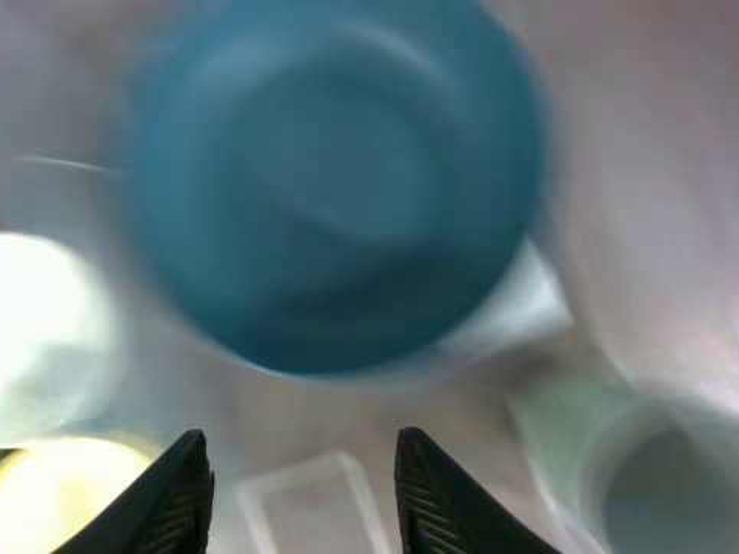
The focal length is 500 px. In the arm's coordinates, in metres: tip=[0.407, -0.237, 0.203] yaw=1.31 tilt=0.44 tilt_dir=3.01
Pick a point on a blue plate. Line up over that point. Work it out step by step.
Blue plate: pixel (334, 185)
Where the gripper would land: (323, 348)
Error right in the image ≈ 0.004 m
Error up in the image ≈ 0.082 m
Image right, in the arm's axes = (cos(yaw), sin(yaw)) = (cos(1.31), sin(1.31)) = (0.258, 0.966)
Image up, in the arm's axes = (-sin(yaw), cos(yaw)) = (-0.966, 0.258)
Move = error right · image right + error up · image up = 0.004 · (0.258, 0.966) + 0.082 · (-0.966, 0.258) = (-0.078, 0.025) m
New position = tip + move = (0.407, -0.237) + (-0.078, 0.025) = (0.329, -0.212) m
Length of the move = √((-0.078)² + 0.025²) = 0.082 m
Lined up before the move (within 0.02 m)? 0.082 ≥ 0.02, so no
